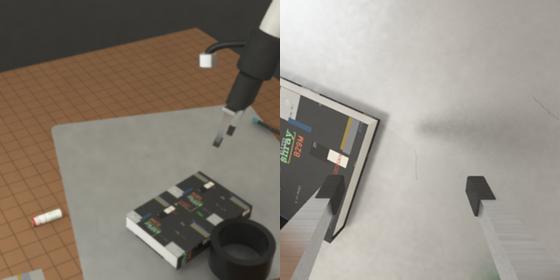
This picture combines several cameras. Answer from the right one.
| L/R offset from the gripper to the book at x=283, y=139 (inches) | 4.3 to the left |
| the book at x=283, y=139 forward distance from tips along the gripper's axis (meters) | 0.080 |
